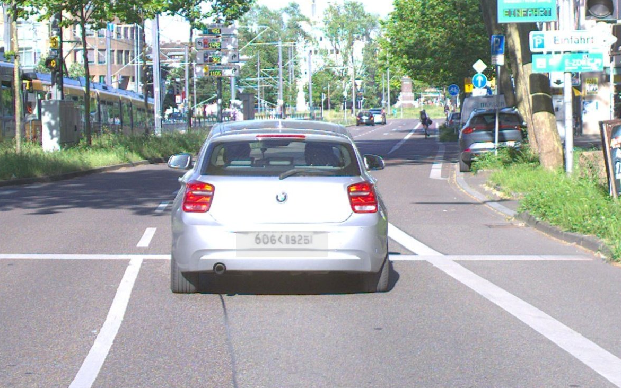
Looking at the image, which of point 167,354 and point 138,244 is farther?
point 138,244

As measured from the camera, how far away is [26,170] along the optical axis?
37.1 m

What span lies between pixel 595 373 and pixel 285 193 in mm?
3670

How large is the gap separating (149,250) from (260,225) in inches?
226

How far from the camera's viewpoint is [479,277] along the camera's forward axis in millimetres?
16460

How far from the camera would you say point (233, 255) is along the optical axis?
1374 centimetres

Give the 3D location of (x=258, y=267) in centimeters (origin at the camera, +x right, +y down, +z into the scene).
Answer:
(-39, 55, 1367)

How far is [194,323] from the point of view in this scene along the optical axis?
13149 mm

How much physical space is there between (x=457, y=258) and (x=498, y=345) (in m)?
6.52

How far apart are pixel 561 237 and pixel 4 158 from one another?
1925cm

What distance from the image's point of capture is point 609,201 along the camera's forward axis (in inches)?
790

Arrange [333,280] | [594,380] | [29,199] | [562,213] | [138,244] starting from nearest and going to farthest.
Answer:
[594,380] < [333,280] < [138,244] < [562,213] < [29,199]

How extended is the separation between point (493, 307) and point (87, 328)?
3.25 m

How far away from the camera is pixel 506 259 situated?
18.2 m

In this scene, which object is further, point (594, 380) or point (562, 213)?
point (562, 213)

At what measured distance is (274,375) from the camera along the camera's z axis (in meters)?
10.5

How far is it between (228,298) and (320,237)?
51.3 inches

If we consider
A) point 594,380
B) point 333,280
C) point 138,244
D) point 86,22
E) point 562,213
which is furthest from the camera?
point 86,22

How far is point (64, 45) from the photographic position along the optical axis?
54954 millimetres

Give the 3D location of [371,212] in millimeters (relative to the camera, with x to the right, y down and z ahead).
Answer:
(469, 143, 13929)

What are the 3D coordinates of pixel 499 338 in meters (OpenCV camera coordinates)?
(1.26, 0.96, 12.15)

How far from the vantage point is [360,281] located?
567 inches
